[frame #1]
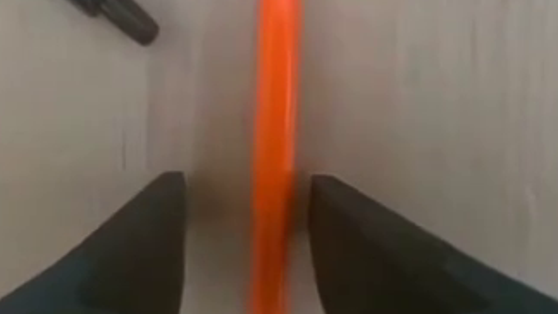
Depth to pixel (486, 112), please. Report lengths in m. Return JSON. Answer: {"result_m": 0.09}
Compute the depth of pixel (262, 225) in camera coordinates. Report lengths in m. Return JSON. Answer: {"result_m": 0.09}
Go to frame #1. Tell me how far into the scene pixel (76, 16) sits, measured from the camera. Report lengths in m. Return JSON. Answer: {"result_m": 0.08}
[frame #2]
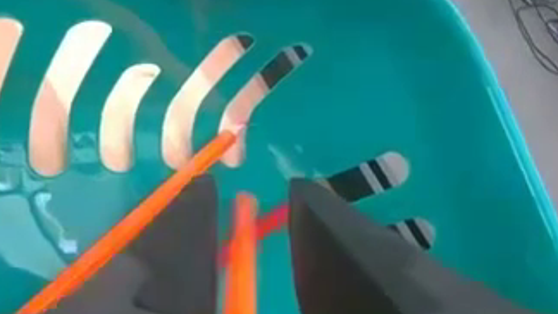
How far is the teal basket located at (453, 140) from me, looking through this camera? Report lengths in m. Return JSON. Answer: {"result_m": 0.22}
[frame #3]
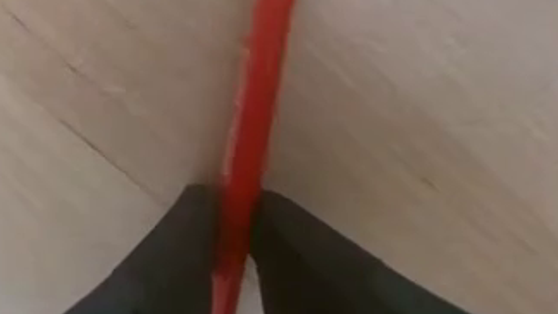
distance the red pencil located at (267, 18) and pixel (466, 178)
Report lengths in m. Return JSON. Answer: {"result_m": 0.04}
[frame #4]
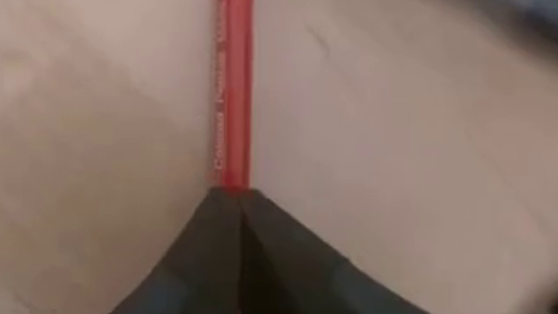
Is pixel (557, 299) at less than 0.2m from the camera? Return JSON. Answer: {"result": true}
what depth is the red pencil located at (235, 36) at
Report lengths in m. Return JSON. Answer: {"result_m": 0.11}
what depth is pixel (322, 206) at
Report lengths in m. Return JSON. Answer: {"result_m": 0.12}
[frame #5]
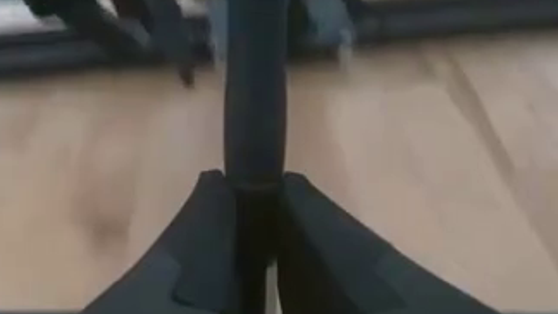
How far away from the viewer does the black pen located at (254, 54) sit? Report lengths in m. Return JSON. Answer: {"result_m": 0.10}
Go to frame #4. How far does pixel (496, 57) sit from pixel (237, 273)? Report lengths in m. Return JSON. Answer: {"result_m": 0.09}
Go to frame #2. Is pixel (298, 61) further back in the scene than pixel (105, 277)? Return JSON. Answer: {"result": true}
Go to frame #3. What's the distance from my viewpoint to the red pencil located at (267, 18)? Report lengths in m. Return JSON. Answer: {"result_m": 0.08}
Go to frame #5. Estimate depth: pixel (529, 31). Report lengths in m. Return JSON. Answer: {"result_m": 0.52}
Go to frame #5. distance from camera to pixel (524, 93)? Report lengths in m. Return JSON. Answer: {"result_m": 0.45}
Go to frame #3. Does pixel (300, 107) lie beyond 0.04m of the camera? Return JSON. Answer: {"result": true}
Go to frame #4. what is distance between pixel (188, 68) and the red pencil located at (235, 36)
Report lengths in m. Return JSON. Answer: {"result_m": 0.01}
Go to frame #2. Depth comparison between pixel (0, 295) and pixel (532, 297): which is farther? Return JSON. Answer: {"result": "pixel (532, 297)"}
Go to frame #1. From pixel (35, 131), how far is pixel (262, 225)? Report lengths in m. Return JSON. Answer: {"result_m": 0.04}
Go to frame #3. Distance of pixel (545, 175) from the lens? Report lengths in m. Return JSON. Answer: {"result_m": 0.09}
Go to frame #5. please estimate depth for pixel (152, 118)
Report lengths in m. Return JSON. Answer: {"result_m": 0.44}
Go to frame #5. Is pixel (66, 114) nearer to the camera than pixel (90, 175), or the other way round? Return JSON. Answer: {"result": "pixel (90, 175)"}
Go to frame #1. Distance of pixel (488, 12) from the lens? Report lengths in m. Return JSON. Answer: {"result_m": 0.09}
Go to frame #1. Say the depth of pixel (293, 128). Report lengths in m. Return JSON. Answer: {"result_m": 0.09}
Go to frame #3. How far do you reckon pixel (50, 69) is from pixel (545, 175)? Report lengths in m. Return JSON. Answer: {"result_m": 0.08}
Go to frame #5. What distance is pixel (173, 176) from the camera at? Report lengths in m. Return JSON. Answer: {"result_m": 0.39}
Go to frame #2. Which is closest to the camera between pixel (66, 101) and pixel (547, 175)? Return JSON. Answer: {"result": "pixel (66, 101)"}
